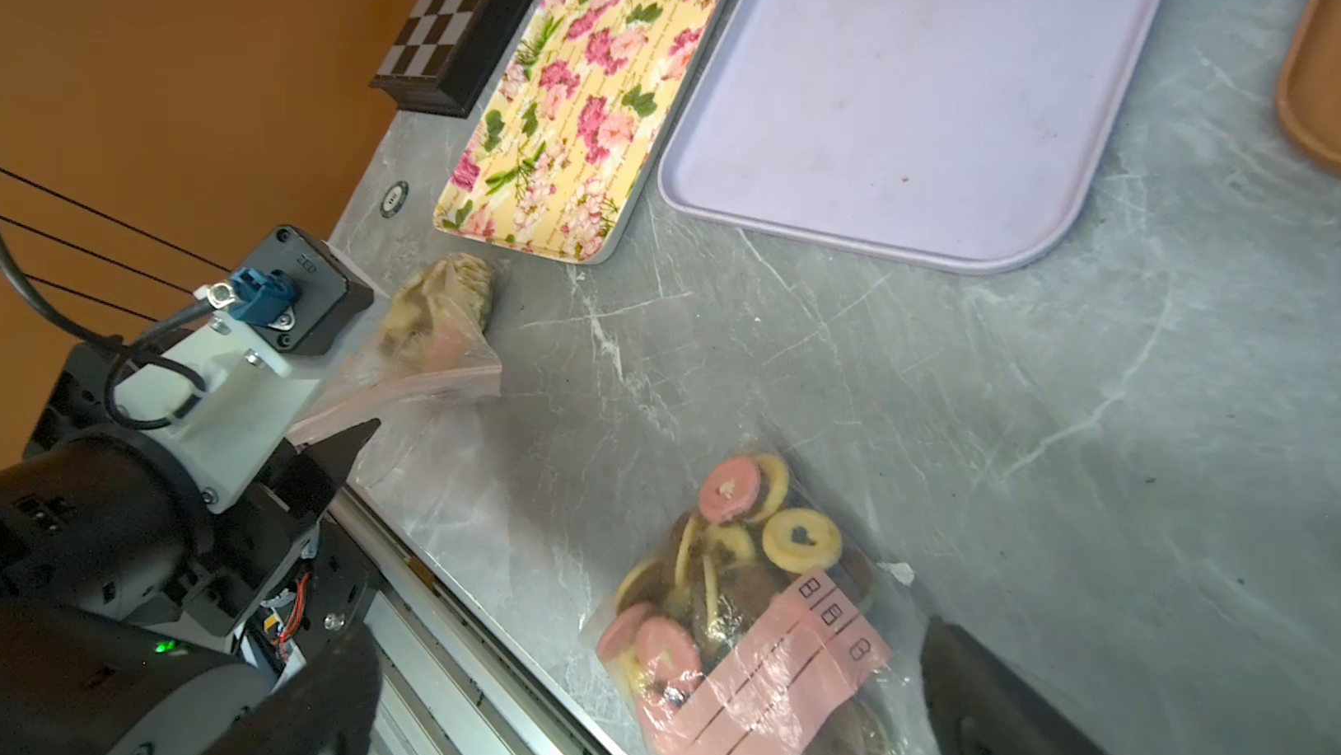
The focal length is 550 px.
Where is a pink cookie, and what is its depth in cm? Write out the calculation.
Location: (731, 490)
Opposite edges: (698, 500), (762, 480)
Size in pixels = sqrt((762 - 698)^2 + (500 - 480)^2) = 67 px
True size ≈ 3.0 cm
Depth = focal length * true size / size in pixels = 550 * 3.0 / 67 = 24.6 cm
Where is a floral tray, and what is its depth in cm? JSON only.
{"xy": [539, 192], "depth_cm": 42.8}
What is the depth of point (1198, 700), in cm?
16.7
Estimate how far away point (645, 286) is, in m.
0.34
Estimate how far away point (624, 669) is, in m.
0.23
